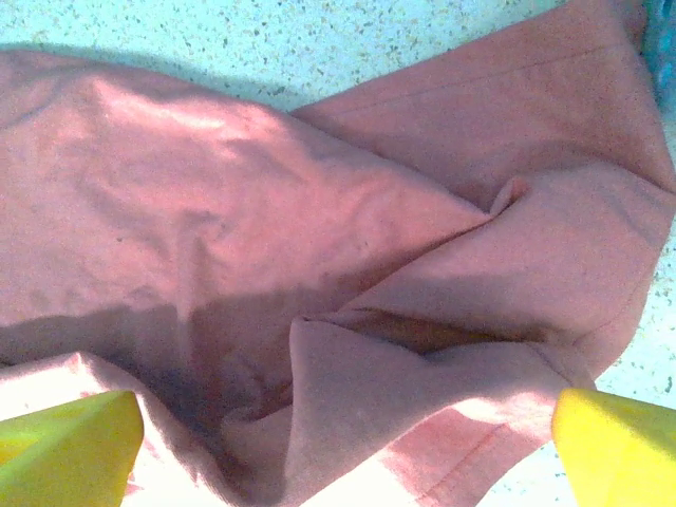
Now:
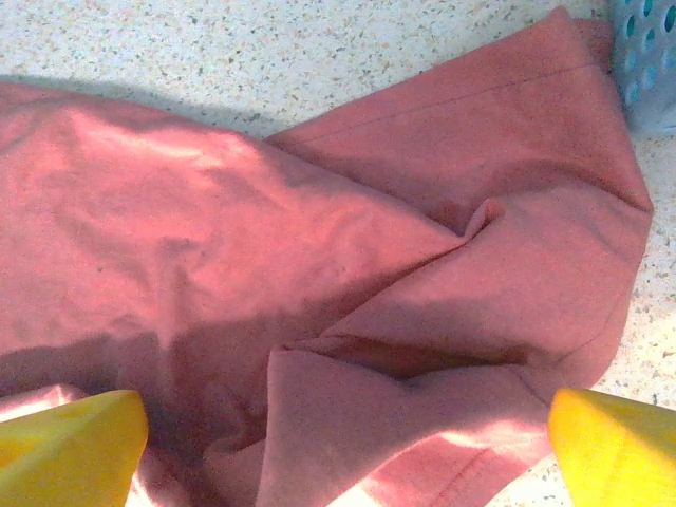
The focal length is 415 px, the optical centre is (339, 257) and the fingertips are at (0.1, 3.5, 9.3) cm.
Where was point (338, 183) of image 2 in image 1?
[363, 158]
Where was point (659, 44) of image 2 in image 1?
out of view
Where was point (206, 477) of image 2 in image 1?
[227, 445]
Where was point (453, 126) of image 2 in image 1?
[481, 104]
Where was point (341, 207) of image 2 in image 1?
[366, 182]
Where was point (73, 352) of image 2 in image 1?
[91, 321]
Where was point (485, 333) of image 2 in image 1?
[506, 310]
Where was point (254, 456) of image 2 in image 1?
[274, 424]
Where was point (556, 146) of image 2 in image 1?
[584, 126]
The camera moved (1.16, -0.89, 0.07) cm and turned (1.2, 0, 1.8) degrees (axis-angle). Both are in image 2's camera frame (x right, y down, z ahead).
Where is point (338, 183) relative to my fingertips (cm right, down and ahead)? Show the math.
Match in image 1: (363, 158)
Lens distortion: small
Corrected for the turn = (363, 158) rotated by (-1.2, 0, -1.8) degrees = (360, 166)
Disparity in x = 360 - 338 = 22 px
Pixels from centre = 360 - 339 = 21 px
Depth = (focal length * move right - pixels from centre * move ahead) / disparity = (415 * 1.16 - 21 * 0.07) / 22 = (481.4 - 1.47) / 22 = 479.93 / 22 = 21.8 cm
Right of the camera = (x - centre x) * depth / focal length = (338 - 339) * 21.8 / 415 = -0.1 cm
Down from the camera = (y - centre y) * depth / focal length = (183 - 257) * 21.8 / 415 = -3.9 cm
From the fingertips = (right, down, depth) - fingertips = (-0.1, -3.9, 21.8) - (0.1, 3.5, 9.3) = (-0.2, -7.4, 12.5) cm
Between the fingers? no
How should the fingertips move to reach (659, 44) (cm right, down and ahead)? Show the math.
Match in image 1: out of view, so can't triangulate
Depth ~ 15.7 cm
Right of the camera ~ 12.3 cm
Down from the camera ~ -8.2 cm
From the fingertips = (right, down, depth) - fingertips = (12.3, -8.2, 15.7) - (0.1, 3.5, 9.3) = (12.2, -11.7, 6.4) cm
Between the fingers? no
